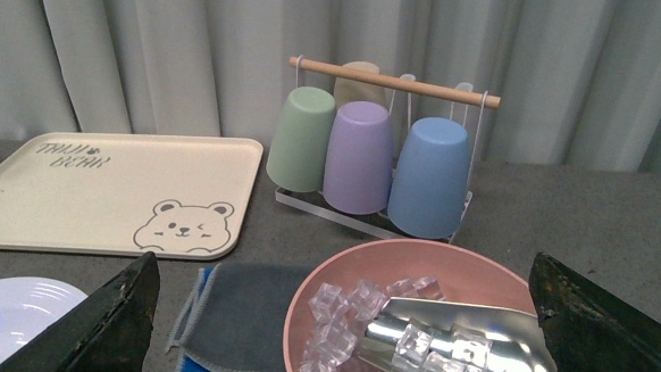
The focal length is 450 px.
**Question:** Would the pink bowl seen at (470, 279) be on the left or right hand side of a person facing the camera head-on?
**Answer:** left

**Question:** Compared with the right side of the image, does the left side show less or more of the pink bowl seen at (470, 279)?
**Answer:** less

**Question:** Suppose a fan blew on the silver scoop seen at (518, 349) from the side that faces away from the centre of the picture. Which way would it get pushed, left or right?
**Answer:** left

